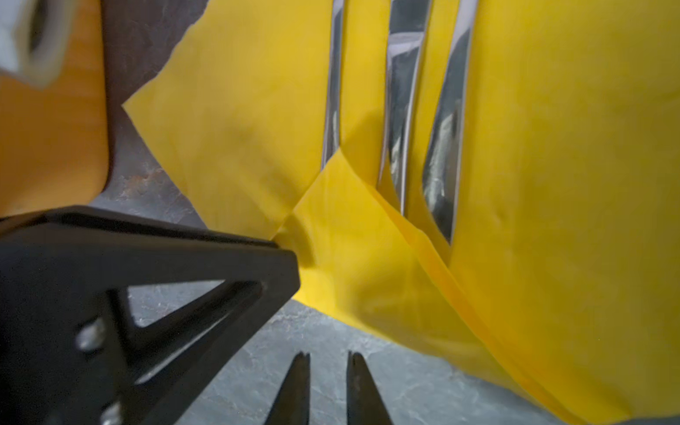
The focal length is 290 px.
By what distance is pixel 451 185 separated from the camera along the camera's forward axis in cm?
9.5

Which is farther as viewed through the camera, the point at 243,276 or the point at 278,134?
the point at 278,134

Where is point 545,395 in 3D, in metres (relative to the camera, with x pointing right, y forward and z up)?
(0.061, 0.093, -0.051)

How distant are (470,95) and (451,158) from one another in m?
0.018

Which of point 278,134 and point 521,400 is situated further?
point 278,134

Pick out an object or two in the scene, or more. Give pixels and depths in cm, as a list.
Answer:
- bare grey tabletop [426, 406]: 11.6 cm
- paper napkin [583, 153]: 8.0 cm

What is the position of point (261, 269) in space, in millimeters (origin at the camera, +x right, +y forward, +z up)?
(-28, 103, -19)

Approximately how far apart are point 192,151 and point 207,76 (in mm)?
36

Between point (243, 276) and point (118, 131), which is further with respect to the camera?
point (118, 131)

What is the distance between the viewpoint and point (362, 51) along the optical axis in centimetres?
10.2

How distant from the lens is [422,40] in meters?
0.091

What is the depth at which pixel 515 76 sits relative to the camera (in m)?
0.083

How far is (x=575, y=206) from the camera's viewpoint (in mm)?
83

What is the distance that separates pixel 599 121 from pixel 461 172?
0.034 m

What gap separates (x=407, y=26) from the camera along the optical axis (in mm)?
93

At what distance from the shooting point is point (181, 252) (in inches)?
3.29

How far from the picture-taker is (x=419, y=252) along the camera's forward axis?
97 millimetres

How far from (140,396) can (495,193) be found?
118 millimetres
